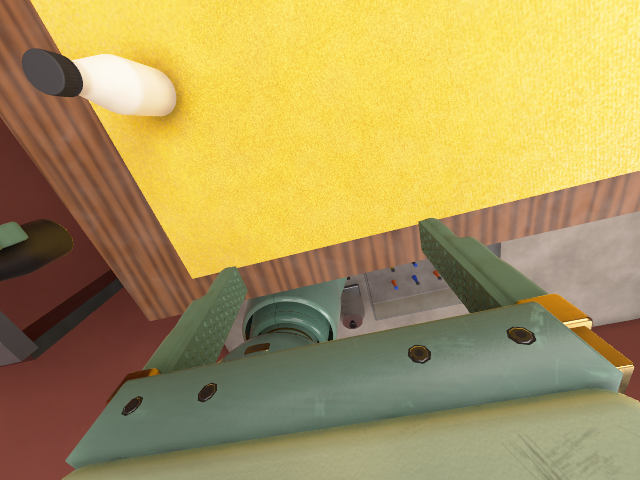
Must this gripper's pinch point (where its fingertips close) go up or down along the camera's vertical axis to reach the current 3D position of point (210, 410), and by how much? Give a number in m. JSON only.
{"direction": "down", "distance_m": 0.027}

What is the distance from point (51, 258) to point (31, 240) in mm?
30

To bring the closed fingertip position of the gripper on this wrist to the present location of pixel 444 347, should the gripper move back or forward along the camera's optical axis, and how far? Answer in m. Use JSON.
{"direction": "back", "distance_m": 0.098}

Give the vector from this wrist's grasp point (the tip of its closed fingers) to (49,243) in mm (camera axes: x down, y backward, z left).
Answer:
(-7, -141, 322)

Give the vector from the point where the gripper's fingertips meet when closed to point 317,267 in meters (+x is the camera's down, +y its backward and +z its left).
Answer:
(0.042, -0.335, 0.009)

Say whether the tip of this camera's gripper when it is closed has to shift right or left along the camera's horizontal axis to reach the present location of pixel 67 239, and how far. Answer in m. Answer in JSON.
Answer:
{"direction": "left", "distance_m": 0.321}

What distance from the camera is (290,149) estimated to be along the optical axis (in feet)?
1.273

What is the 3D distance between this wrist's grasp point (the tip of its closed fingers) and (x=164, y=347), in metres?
0.090

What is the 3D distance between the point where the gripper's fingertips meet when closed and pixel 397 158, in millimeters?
301

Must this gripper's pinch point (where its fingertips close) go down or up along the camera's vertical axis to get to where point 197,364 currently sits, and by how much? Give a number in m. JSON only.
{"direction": "down", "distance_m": 0.040}

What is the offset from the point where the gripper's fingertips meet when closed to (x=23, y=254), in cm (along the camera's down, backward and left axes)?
(0.5, -11.7, 32.4)

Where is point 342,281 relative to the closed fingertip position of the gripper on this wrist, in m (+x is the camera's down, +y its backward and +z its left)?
(0.164, -0.901, -0.090)

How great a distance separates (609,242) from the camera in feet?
4.098

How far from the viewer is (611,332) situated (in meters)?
1.425

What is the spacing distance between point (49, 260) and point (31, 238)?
32 millimetres

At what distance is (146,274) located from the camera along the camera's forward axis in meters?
0.497

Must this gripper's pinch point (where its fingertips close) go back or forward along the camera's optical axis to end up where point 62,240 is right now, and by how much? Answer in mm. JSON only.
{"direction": "forward", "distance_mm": 156}

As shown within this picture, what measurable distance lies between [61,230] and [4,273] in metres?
0.069

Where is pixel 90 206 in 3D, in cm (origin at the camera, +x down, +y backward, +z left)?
(-5.9, -43.8, 40.2)

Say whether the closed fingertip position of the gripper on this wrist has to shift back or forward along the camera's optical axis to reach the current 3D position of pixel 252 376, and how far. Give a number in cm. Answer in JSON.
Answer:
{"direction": "back", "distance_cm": 9.1}
